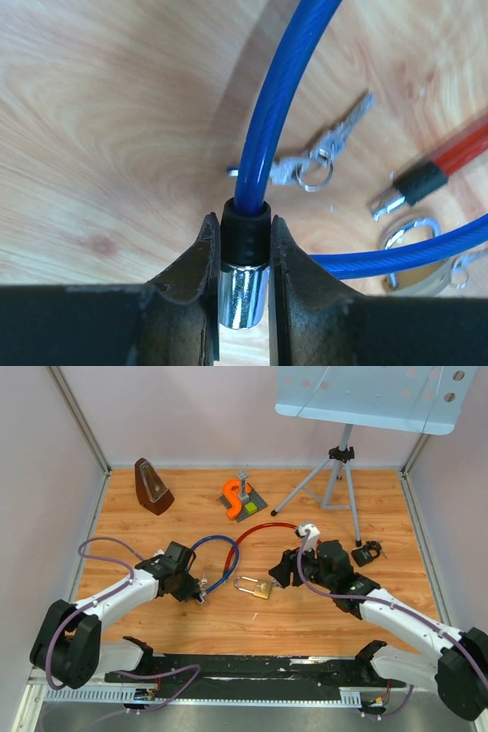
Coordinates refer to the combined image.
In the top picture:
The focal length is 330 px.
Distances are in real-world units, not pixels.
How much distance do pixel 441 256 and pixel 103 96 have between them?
17.4 cm

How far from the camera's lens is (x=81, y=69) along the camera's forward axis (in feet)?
0.366

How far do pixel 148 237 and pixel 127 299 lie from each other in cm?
13.3

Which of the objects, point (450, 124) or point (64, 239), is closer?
point (64, 239)

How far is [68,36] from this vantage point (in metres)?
0.105

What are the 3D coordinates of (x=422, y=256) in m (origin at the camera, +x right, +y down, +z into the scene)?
(0.091, 0.038, 0.165)

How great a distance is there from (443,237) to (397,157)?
0.160 feet

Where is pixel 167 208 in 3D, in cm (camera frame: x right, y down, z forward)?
(-3.6, 1.2, 15.7)

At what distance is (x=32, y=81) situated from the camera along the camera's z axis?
10.9 cm

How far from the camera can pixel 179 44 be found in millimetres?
116

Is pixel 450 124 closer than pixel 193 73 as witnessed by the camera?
No

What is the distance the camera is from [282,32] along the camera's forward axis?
0.405ft

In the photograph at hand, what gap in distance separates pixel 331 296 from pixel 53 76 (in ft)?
0.358

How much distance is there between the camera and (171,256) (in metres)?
0.177

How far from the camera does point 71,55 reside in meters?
0.108

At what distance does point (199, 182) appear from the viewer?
15.3 cm

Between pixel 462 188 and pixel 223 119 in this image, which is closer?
pixel 223 119

